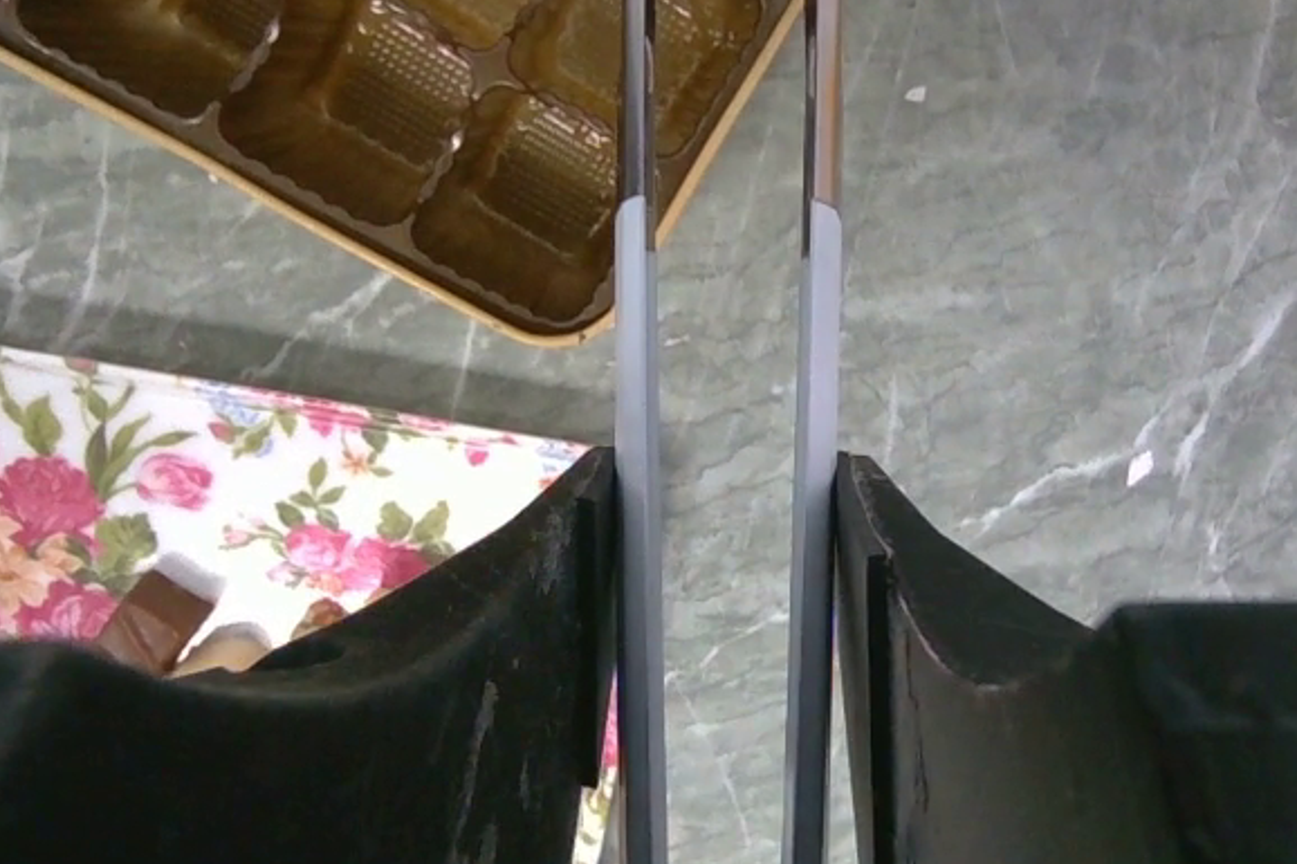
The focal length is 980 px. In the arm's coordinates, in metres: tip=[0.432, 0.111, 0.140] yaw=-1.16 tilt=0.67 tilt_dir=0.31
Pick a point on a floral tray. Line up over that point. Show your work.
Floral tray: at (16, 472)
Going straight down, the gripper lands at: (718, 325)
Offset right in the image ≈ -0.190 m
Offset up in the image ≈ -0.035 m
Image right, in the arm's axes = (cos(yaw), sin(yaw)) = (cos(-1.16), sin(-1.16)) = (0.399, -0.917)
Image up, in the arm's axes = (-sin(yaw), cos(yaw)) = (0.917, 0.399)
Move = offset right × image right + offset up × image up = -0.190 × (0.399, -0.917) + (-0.035) × (0.917, 0.399) = (-0.108, 0.160) m
Goal = tip + move = (0.432, 0.111) + (-0.108, 0.160) = (0.324, 0.271) m
Length of the move = √((-0.108)² + 0.160²) = 0.193 m
Lined up already (within 0.02 m)? 0.193 ≥ 0.02, so no
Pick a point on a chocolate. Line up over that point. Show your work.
Chocolate: at (155, 622)
Going straight down, the gripper lands at: (718, 325)
Offset right in the image ≈ -0.153 m
Offset up in the image ≈ -0.075 m
Image right, in the arm's axes = (cos(yaw), sin(yaw)) = (cos(-1.16), sin(-1.16)) = (0.399, -0.917)
Image up, in the arm's axes = (-sin(yaw), cos(yaw)) = (0.917, 0.399)
Move = offset right × image right + offset up × image up = -0.153 × (0.399, -0.917) + (-0.075) × (0.917, 0.399) = (-0.130, 0.110) m
Goal = tip + move = (0.432, 0.111) + (-0.130, 0.110) = (0.302, 0.221) m
Length of the move = √((-0.130)² + 0.110²) = 0.170 m
Lined up already (within 0.02 m)? 0.170 ≥ 0.02, so no
